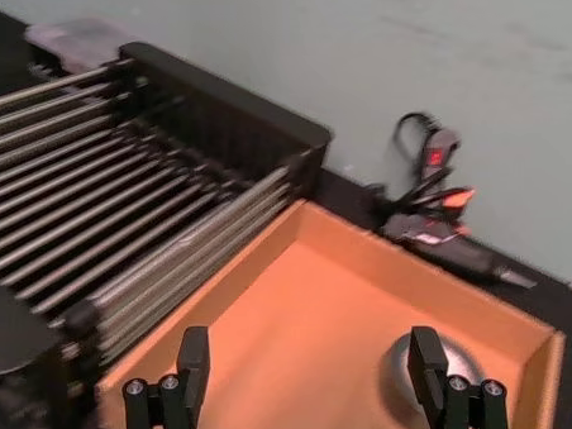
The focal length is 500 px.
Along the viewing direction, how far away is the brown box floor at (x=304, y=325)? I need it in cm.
That's 34.0 cm.
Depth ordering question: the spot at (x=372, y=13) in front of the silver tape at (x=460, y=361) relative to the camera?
no
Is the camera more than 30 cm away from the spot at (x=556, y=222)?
yes
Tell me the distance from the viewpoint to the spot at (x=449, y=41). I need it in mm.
Its depth is about 381 mm.
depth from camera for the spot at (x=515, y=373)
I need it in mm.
Looks like 338 mm.
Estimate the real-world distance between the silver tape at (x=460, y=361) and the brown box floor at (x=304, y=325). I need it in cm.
Roughly 10.1 cm in a straight line.
